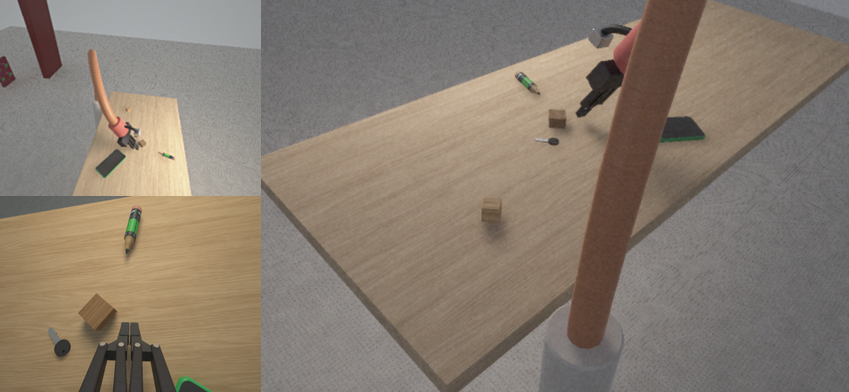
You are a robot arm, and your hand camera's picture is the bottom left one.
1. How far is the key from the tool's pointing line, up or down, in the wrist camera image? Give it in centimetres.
down: 2.8 cm
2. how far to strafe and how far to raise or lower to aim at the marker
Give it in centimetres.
right: 0.4 cm, up: 13.0 cm
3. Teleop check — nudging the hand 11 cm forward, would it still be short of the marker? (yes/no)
no
